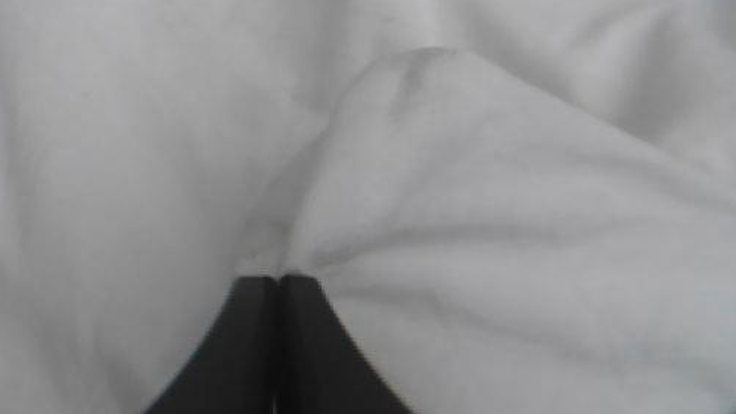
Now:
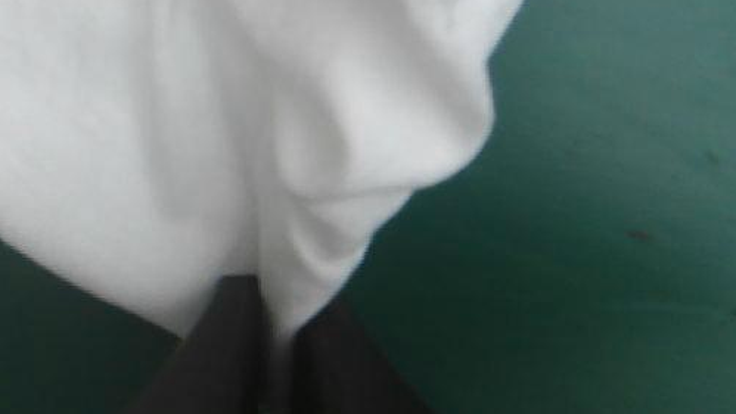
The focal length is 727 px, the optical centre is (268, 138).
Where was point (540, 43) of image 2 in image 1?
out of view
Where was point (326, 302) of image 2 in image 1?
on the gripper
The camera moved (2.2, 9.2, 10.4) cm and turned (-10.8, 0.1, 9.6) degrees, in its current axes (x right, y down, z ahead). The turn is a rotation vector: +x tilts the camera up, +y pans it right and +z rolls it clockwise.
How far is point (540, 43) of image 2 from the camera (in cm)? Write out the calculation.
Match in image 1: out of view, so can't triangulate
Depth by eye ≈ 10.4 cm
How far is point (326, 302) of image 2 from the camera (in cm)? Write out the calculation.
Match in image 1: it moves with the camera, so can't triangulate
Depth by eye ≈ 10.7 cm
